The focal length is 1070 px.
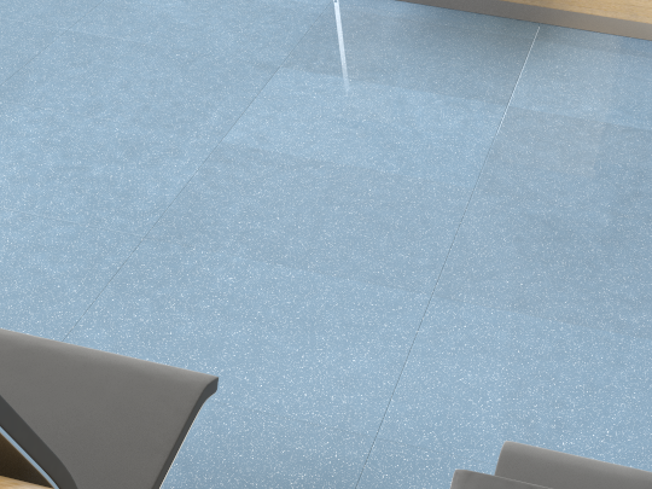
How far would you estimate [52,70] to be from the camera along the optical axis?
3435 mm

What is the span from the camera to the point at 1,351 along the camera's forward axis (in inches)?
69.3

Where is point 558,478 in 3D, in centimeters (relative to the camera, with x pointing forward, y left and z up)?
(153, -34, -34)

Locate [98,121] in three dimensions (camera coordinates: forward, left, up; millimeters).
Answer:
(3186, 652, 352)

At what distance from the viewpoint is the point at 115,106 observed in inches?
128

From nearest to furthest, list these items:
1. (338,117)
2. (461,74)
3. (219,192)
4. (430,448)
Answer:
1. (430,448)
2. (219,192)
3. (338,117)
4. (461,74)

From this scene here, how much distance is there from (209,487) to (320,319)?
0.55m

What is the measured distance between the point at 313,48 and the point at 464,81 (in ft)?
1.71

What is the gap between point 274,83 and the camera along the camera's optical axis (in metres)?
3.39

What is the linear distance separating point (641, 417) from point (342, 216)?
0.97m

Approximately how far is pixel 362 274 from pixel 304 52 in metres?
1.20

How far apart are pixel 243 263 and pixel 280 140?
1.93ft

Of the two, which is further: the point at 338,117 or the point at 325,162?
the point at 338,117

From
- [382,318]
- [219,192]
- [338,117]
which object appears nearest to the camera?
[382,318]

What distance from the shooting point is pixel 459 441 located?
2.15 m

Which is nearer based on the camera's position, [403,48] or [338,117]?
[338,117]

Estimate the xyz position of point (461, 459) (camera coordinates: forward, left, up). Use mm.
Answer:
(2111, -272, -431)

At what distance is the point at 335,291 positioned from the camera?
2.55 m

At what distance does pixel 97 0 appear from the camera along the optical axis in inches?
152

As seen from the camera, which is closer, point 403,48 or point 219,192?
point 219,192

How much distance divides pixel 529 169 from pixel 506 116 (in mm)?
301

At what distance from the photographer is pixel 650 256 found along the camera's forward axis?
2669 millimetres

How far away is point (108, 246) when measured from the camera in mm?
2690
